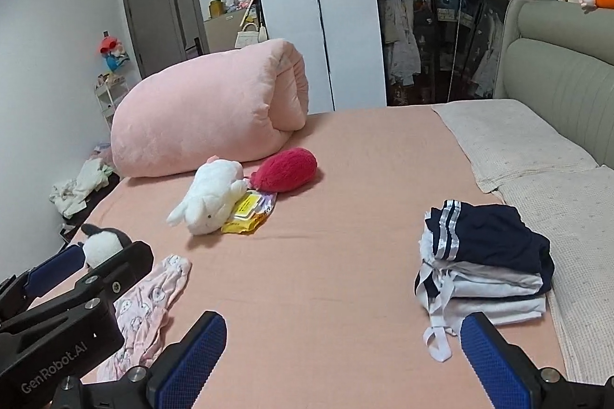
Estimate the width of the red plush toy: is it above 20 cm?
No.
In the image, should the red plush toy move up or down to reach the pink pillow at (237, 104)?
Up.
